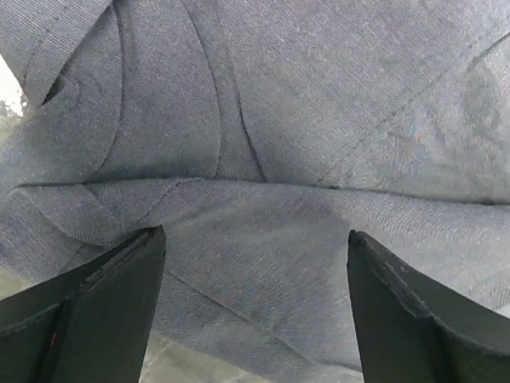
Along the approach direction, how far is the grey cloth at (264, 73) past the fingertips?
1.2 inches
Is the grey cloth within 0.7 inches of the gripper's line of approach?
no
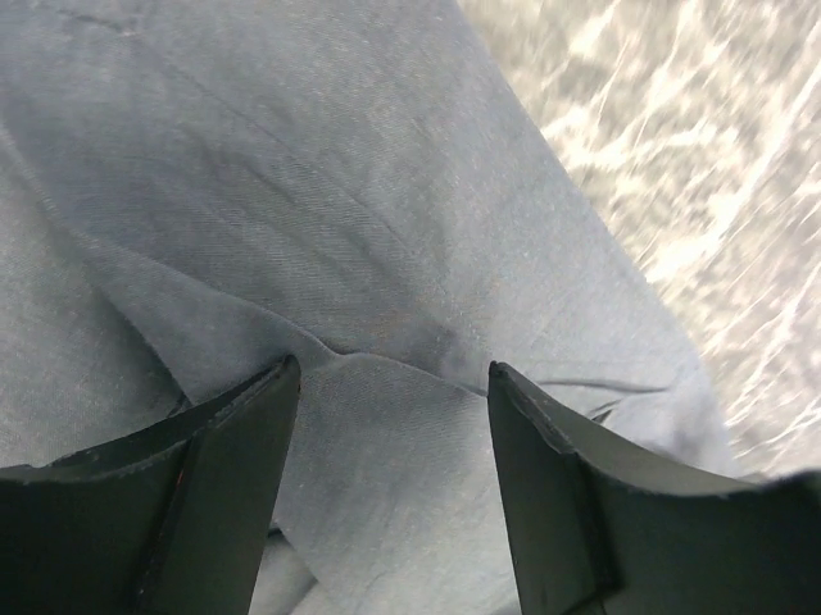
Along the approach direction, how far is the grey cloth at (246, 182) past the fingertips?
0.9 inches
